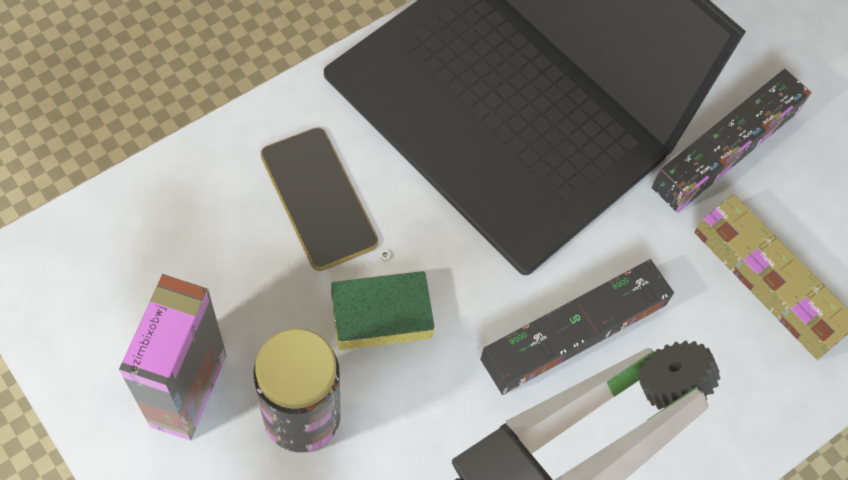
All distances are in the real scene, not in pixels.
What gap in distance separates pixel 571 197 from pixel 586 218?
0.092 ft

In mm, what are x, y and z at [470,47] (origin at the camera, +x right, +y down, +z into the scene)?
(52, -214, 1349)

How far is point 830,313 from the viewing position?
121.0 cm

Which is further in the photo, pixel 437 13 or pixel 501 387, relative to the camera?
pixel 437 13

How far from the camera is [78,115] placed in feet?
6.52

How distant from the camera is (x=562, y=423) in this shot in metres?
0.89

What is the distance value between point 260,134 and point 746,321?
0.55 metres

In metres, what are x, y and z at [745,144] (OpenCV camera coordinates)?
(0.340, -0.101, 1.280)

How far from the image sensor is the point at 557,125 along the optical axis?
4.305 feet

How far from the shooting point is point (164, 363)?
1.01 meters

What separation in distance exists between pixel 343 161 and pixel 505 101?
190mm

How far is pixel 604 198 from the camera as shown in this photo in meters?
1.28

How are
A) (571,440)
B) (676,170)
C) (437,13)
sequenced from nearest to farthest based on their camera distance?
1. (571,440)
2. (676,170)
3. (437,13)

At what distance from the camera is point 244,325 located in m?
1.21

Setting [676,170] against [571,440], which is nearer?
[571,440]

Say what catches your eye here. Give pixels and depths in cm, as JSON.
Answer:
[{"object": "jar", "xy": [298, 389], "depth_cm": 102.7}, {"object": "phone", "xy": [319, 199], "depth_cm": 126.4}]

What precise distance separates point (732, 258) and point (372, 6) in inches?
41.15

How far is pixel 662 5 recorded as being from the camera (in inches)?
47.03
